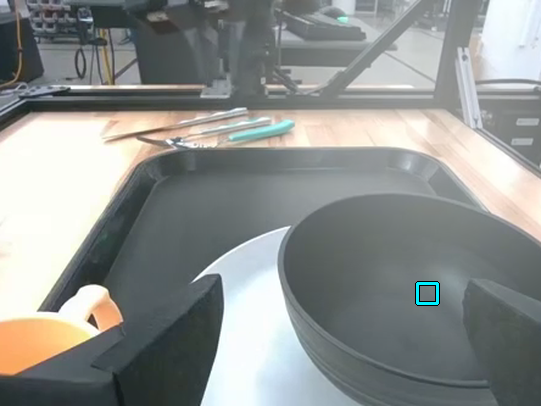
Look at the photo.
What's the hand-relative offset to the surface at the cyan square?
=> Looks like 7.1 cm to the right, 8.2 cm down and 14.2 cm forward.
